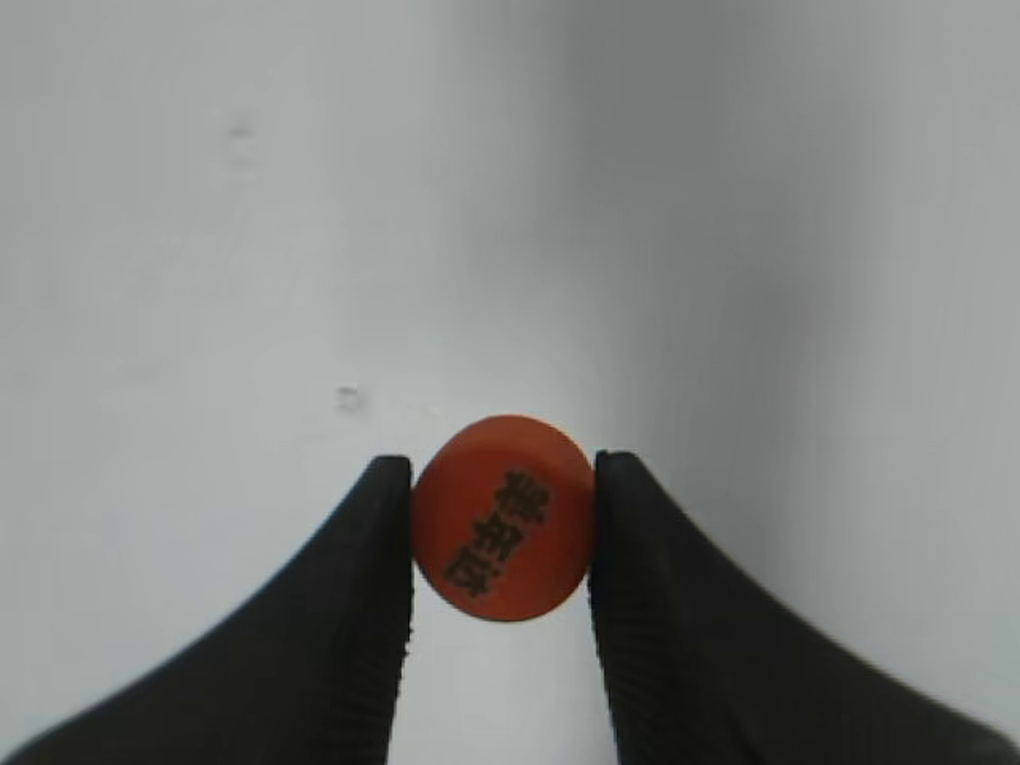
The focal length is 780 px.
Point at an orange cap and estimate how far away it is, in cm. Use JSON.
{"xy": [502, 539], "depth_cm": 11.4}
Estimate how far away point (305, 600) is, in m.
0.080
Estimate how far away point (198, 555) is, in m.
0.245
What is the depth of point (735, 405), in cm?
22.8
